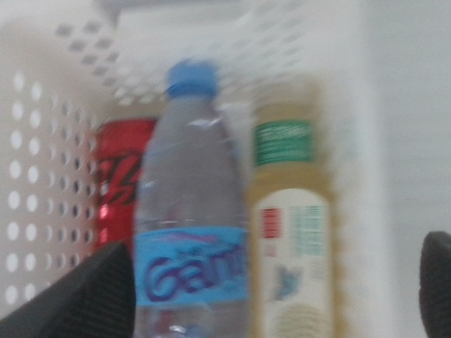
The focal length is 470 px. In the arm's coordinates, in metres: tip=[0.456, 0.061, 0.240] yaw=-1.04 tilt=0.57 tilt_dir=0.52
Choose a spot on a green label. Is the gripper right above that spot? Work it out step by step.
Green label: at (283, 136)
Where the gripper would land: (272, 260)
Gap right in the picture ≈ 0.009 m
Gap up in the picture ≈ 0.071 m
Picture right, in the arm's axes = (cos(yaw), sin(yaw)) = (cos(-1.04), sin(-1.04)) = (0.506, -0.862)
Picture up, in the arm's axes = (-sin(yaw), cos(yaw)) = (0.862, 0.506)
Move = gap right · picture right + gap up · picture up = 0.009 · (0.506, -0.862) + 0.071 · (0.862, 0.506) = (0.066, 0.028) m
Goal = tip + move = (0.456, 0.061) + (0.066, 0.028) = (0.522, 0.089) m
Length of the move = √(0.066² + 0.028²) = 0.072 m
Lined up (within 0.02 m)? 0.072 ≥ 0.02, so no
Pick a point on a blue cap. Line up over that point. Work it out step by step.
Blue cap: at (192, 77)
Where the gripper would land: (272, 260)
Gap right in the picture ≈ -0.042 m
Gap up in the picture ≈ 0.105 m
Picture right, in the arm's axes = (cos(yaw), sin(yaw)) = (cos(-1.04), sin(-1.04)) = (0.506, -0.862)
Picture up, in the arm's axes = (-sin(yaw), cos(yaw)) = (0.862, 0.506)
Move = gap right · picture right + gap up · picture up = -0.042 · (0.506, -0.862) + 0.105 · (0.862, 0.506) = (0.069, 0.089) m
Goal = tip + move = (0.456, 0.061) + (0.069, 0.089) = (0.525, 0.150) m
Length of the move = √(0.069² + 0.089²) = 0.113 m
Lined up to begin with (within 0.02 m)? 0.113 ≥ 0.02, so no
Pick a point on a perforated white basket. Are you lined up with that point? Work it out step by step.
Perforated white basket: at (81, 50)
Where the gripper would land: (272, 260)
Gap right in the picture ≈ -0.104 m
Gap up in the picture ≈ 0.120 m
Picture right, in the arm's axes = (cos(yaw), sin(yaw)) = (cos(-1.04), sin(-1.04)) = (0.506, -0.862)
Picture up, in the arm's axes = (-sin(yaw), cos(yaw)) = (0.862, 0.506)
Move = gap right · picture right + gap up · picture up = -0.104 · (0.506, -0.862) + 0.120 · (0.862, 0.506) = (0.051, 0.150) m
Goal = tip + move = (0.456, 0.061) + (0.051, 0.150) = (0.507, 0.211) m
Length of the move = √(0.051² + 0.150²) = 0.158 m
Lined up (within 0.02 m)? 0.158 ≥ 0.02, so no
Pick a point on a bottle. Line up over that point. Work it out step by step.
Bottle: at (190, 218)
Where the gripper would land: (272, 260)
Gap right in the picture ≈ -0.040 m
Gap up in the picture ≈ 0.022 m
Picture right, in the arm's axes = (cos(yaw), sin(yaw)) = (cos(-1.04), sin(-1.04)) = (0.506, -0.862)
Picture up, in the arm's axes = (-sin(yaw), cos(yaw)) = (0.862, 0.506)
Move = gap right · picture right + gap up · picture up = -0.040 · (0.506, -0.862) + 0.022 · (0.862, 0.506) = (-0.001, 0.046) m
Goal = tip + move = (0.456, 0.061) + (-0.001, 0.046) = (0.455, 0.107) m
Length of the move = √((-0.001)² + 0.046²) = 0.046 m
Lined up to begin with (within 0.02 m)? 0.046 ≥ 0.02, so no
